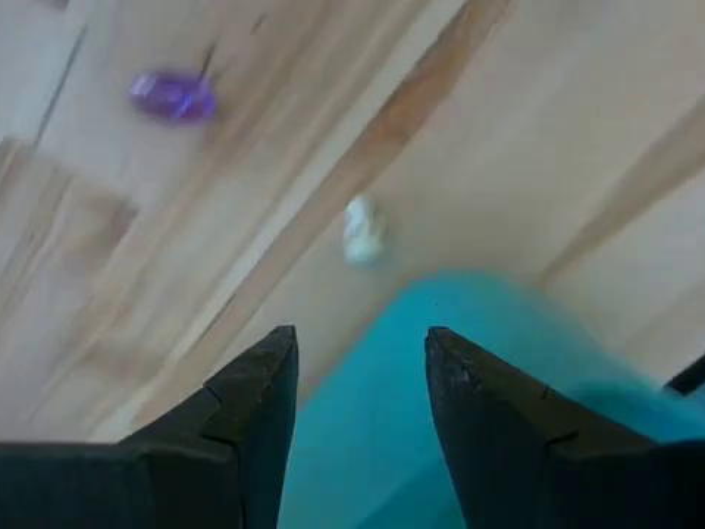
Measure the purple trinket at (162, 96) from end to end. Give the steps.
Physical span ≈ 2.4 cm
Edge pixels: (131, 96), (215, 96)
Span in pixels = 215 - 131 = 84 px
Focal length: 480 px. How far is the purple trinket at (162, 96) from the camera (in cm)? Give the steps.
Depth = focal length × physical span / span in pixels = 480 × 2.4 / 84 = 13.7 cm
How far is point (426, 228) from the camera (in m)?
0.18
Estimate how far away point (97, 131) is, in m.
0.14
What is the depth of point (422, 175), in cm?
16.9
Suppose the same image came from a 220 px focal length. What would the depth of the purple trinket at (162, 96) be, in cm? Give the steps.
Depth = focal length × physical span / span in pixels = 220 × 2.4 / 84 = 6.3 cm
